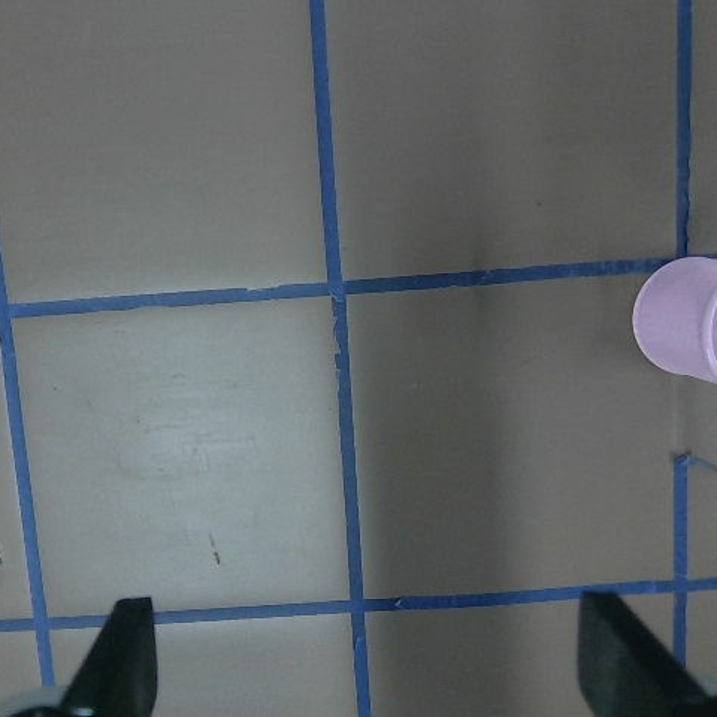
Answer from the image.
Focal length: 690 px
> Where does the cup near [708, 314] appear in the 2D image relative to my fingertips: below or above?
Above.
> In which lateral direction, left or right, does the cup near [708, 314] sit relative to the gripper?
Right.
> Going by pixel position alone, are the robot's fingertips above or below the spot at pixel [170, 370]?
Below.
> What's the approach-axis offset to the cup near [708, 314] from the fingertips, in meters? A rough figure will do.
0.24 m.
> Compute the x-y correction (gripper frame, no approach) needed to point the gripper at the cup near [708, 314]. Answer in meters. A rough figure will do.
0.21 m right / 0.06 m up.
